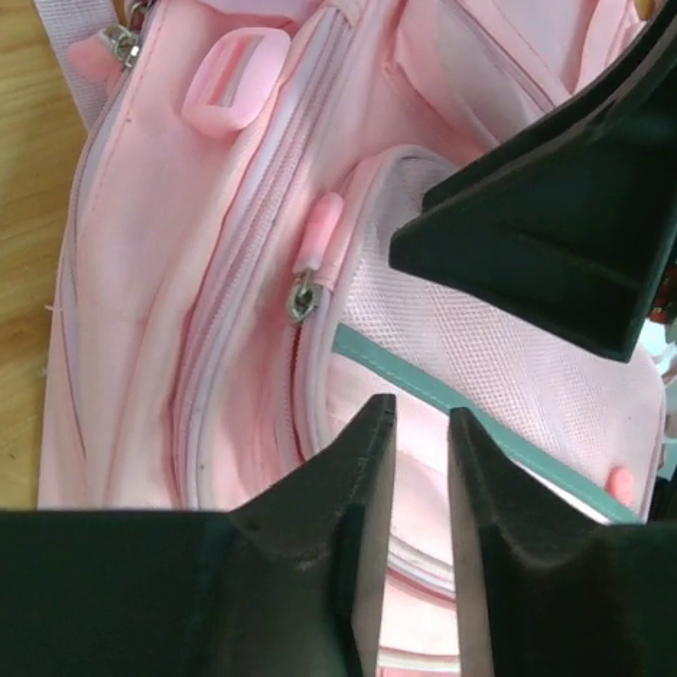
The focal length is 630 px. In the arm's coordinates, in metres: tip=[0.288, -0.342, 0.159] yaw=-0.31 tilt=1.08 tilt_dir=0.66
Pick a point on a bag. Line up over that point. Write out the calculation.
Bag: at (286, 103)
Going straight down, the gripper lands at: (303, 392)
Gap right in the image ≈ -0.002 m
Gap up in the image ≈ 0.084 m
Image right, in the arm's axes = (cos(yaw), sin(yaw)) = (cos(-0.31), sin(-0.31)) = (0.952, -0.305)
Image up, in the arm's axes = (-sin(yaw), cos(yaw)) = (0.305, 0.952)
Move = gap right · image right + gap up · image up = -0.002 · (0.952, -0.305) + 0.084 · (0.305, 0.952) = (0.024, 0.081) m
Goal = tip + move = (0.288, -0.342) + (0.024, 0.081) = (0.312, -0.261) m
Distance to move = √(0.024² + 0.081²) = 0.084 m
Lined up already (within 0.02 m)? 0.084 ≥ 0.02, so no
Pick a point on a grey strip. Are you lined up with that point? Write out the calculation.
Grey strip: at (354, 345)
Going straight down, the gripper lands at: (303, 392)
Gap right in the image ≈ 0.017 m
Gap up in the image ≈ 0.014 m
Image right, in the arm's axes = (cos(yaw), sin(yaw)) = (cos(-0.31), sin(-0.31)) = (0.952, -0.305)
Image up, in the arm's axes = (-sin(yaw), cos(yaw)) = (0.305, 0.952)
Move = gap right · image right + gap up · image up = 0.017 · (0.952, -0.305) + 0.014 · (0.305, 0.952) = (0.020, 0.008) m
Goal = tip + move = (0.288, -0.342) + (0.020, 0.008) = (0.308, -0.334) m
Distance to move = √(0.020² + 0.008²) = 0.022 m
Lined up (within 0.02 m)? 0.022 ≥ 0.02, so no
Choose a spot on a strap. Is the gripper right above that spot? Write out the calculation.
Strap: at (72, 28)
Going straight down, the gripper lands at: (303, 392)
Gap right in the image ≈ -0.033 m
Gap up in the image ≈ 0.121 m
Image right, in the arm's axes = (cos(yaw), sin(yaw)) = (cos(-0.31), sin(-0.31)) = (0.952, -0.305)
Image up, in the arm's axes = (-sin(yaw), cos(yaw)) = (0.305, 0.952)
Move = gap right · image right + gap up · image up = -0.033 · (0.952, -0.305) + 0.121 · (0.305, 0.952) = (0.005, 0.125) m
Goal = tip + move = (0.288, -0.342) + (0.005, 0.125) = (0.293, -0.217) m
Distance to move = √(0.005² + 0.125²) = 0.125 m
Lined up (within 0.02 m)? 0.125 ≥ 0.02, so no
